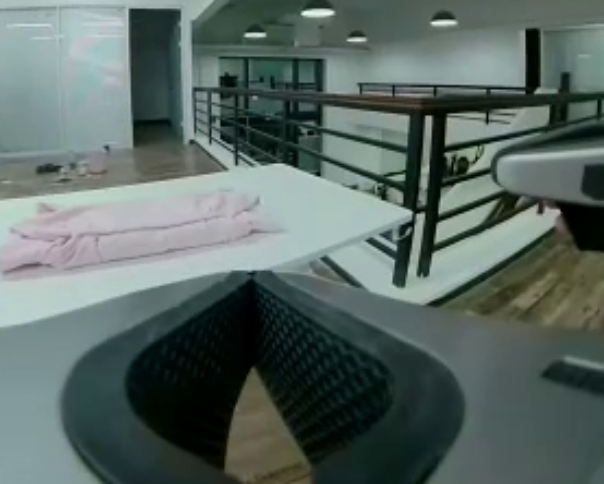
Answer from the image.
> Out of the spot at pixel (x=456, y=291) and the spot at pixel (x=186, y=238), which is closer in?
spot at pixel (x=186, y=238)
> i need the depth for the spot at pixel (x=511, y=315)
[mm] Digits only.
1487
> How far back from the lens is the spot at pixel (x=33, y=291), in mm? Digits only.
400
